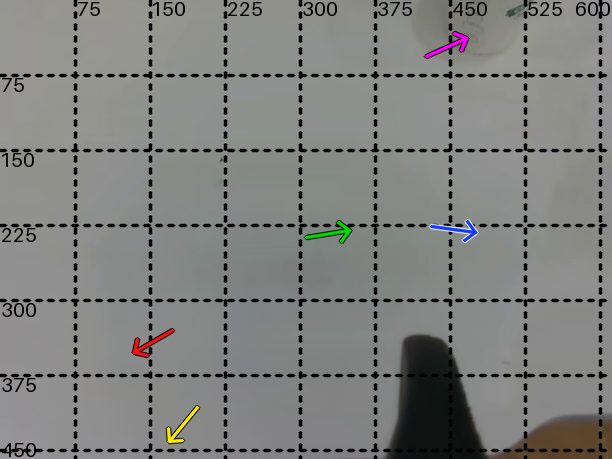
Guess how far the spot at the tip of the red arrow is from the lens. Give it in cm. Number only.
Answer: 49
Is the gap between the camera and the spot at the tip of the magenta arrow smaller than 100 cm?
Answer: yes
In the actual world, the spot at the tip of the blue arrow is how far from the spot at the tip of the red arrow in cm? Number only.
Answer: 26
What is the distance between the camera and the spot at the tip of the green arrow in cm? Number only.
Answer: 52
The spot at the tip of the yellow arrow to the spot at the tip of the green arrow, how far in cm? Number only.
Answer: 20
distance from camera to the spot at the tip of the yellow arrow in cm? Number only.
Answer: 46
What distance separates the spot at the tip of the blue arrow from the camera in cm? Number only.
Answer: 52
